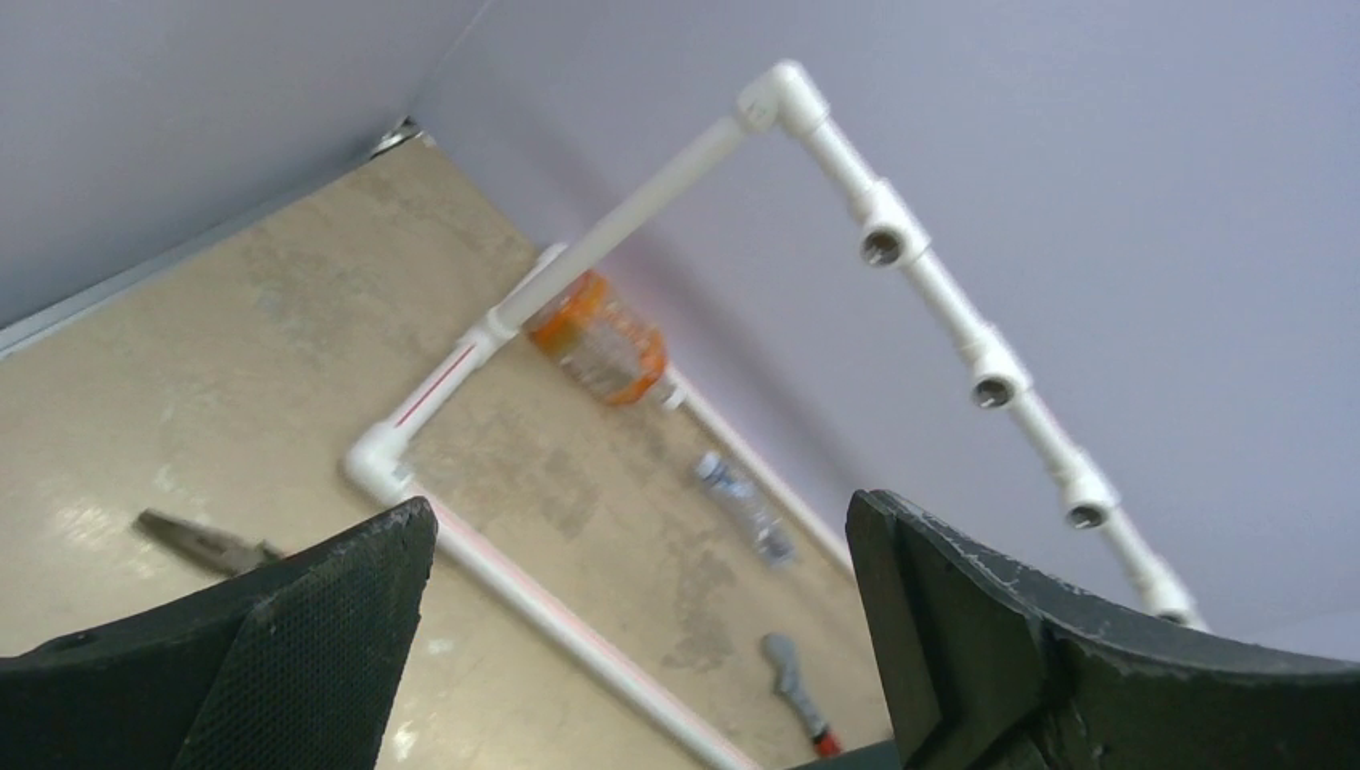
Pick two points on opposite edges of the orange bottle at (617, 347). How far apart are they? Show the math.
Real size ≈ 10.5 cm
Edge pixels: (582, 384), (644, 320)
Size in pixels = sqrt((644 - 582)^2 + (384 - 320)^2) = 89 px
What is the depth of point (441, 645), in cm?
52.2
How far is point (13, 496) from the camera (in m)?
0.38
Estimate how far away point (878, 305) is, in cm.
78.8
